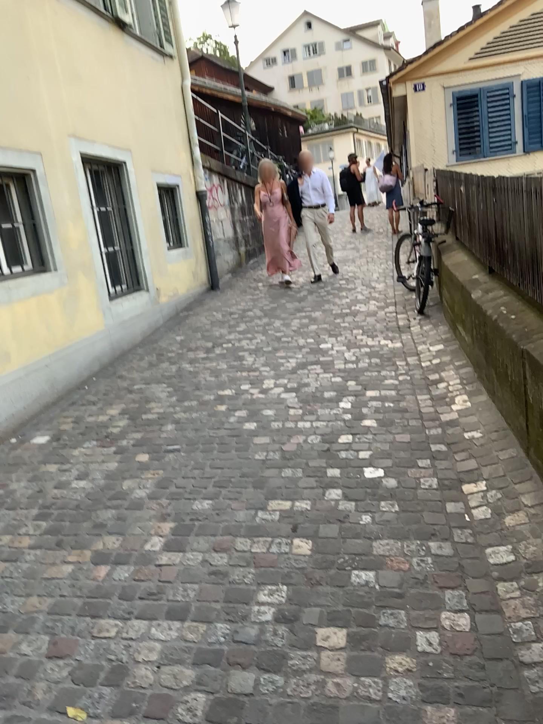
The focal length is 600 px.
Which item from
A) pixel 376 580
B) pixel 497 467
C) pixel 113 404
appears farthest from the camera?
pixel 113 404

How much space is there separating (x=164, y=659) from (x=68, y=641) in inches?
14.6

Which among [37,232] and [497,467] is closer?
[497,467]

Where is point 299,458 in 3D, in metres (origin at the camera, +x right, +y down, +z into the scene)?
(0.15, 0.53, 3.23)

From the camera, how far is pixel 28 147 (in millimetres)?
4879

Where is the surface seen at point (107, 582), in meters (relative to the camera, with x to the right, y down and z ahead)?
(-0.65, 0.87, 2.36)

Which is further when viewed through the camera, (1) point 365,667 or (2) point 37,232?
(2) point 37,232

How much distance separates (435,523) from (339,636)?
0.74 metres

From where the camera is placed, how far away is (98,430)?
12.7 ft

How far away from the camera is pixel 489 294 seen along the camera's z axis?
3551 millimetres

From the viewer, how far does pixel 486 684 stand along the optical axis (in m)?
1.76

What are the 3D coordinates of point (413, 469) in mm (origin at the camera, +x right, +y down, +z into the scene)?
(692, 540, 2980)

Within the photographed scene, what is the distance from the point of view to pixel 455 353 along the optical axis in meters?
4.52

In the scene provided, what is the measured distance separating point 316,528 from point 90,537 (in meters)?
1.00

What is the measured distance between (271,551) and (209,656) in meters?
0.58

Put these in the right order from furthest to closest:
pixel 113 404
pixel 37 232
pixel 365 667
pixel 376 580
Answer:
pixel 37 232 > pixel 113 404 > pixel 376 580 > pixel 365 667

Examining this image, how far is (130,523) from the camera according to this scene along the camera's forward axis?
276 centimetres

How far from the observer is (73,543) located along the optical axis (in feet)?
8.71

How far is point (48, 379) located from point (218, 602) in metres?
2.74

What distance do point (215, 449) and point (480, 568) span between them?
165cm

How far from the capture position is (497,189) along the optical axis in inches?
132

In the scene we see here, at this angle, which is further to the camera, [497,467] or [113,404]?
[113,404]

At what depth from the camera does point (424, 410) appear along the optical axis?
11.9 feet
